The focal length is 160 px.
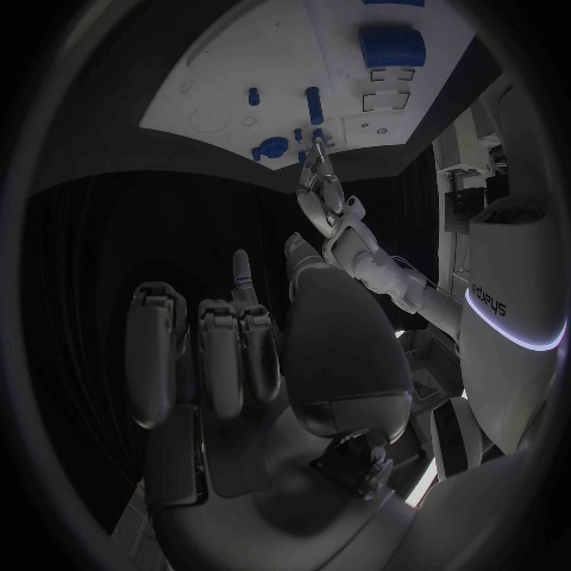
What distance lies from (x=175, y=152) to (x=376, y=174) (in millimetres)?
713

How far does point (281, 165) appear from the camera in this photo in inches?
16.53

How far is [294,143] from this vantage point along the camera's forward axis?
297 mm

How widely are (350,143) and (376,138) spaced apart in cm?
6.1

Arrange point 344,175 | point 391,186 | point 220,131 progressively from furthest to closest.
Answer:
point 391,186, point 344,175, point 220,131

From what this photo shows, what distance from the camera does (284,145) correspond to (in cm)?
28.0

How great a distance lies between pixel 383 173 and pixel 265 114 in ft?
1.919

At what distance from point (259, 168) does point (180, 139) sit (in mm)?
258

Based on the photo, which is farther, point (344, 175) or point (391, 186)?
point (391, 186)

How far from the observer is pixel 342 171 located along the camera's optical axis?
1.710 ft

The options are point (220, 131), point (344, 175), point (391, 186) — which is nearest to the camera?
point (220, 131)

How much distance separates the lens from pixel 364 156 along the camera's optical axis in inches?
14.99

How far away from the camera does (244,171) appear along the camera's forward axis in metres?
0.418

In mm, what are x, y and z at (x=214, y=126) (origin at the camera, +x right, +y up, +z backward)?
(-104, 198, -191)

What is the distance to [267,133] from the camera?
0.248m

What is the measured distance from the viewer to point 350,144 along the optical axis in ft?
0.994

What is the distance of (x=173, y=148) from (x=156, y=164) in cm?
6.2

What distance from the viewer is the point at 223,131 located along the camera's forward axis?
0.687 ft

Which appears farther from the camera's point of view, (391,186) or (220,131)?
(391,186)

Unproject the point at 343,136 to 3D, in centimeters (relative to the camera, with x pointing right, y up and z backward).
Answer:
(12.9, 24.8, -26.5)

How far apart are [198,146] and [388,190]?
1192mm

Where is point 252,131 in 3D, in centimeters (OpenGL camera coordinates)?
(-5.1, 21.7, -23.1)
